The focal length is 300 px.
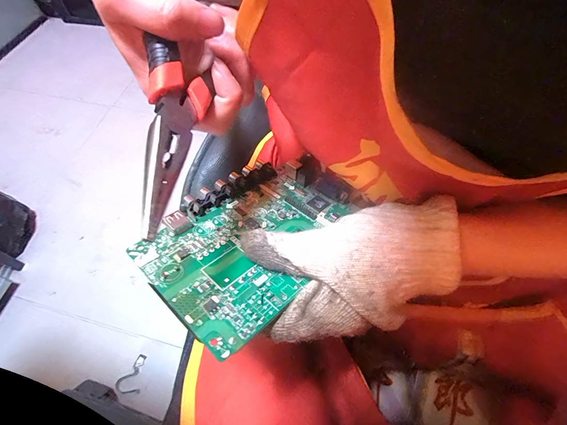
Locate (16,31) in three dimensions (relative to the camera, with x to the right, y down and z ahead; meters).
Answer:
(-1.347, -0.914, 1.507)

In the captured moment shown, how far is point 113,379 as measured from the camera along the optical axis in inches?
28.73

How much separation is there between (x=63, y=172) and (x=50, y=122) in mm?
345

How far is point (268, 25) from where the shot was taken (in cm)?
13.2

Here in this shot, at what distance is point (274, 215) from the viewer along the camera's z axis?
0.220 meters

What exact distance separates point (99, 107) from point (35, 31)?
1.792ft

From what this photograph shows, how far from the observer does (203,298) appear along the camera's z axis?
166 millimetres

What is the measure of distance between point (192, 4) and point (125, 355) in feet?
2.852

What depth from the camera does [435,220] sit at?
164 millimetres

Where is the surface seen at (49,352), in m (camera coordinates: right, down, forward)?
(-0.611, 0.365, 0.780)

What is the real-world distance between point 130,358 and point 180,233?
750 mm

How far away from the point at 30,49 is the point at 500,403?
2.198 m

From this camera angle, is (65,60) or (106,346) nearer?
(106,346)

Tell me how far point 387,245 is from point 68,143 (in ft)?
4.835

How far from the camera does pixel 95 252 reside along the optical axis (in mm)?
944

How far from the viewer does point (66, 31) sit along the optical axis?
1.627 metres

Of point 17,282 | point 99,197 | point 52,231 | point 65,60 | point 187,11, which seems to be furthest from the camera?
point 65,60

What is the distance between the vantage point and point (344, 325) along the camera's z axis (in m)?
0.159

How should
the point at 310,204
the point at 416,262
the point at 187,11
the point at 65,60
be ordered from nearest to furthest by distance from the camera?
the point at 187,11 < the point at 416,262 < the point at 310,204 < the point at 65,60

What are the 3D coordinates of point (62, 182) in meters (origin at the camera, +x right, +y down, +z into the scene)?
(-0.820, -0.110, 1.108)

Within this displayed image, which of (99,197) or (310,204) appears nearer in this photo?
(310,204)

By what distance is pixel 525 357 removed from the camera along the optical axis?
0.235 m
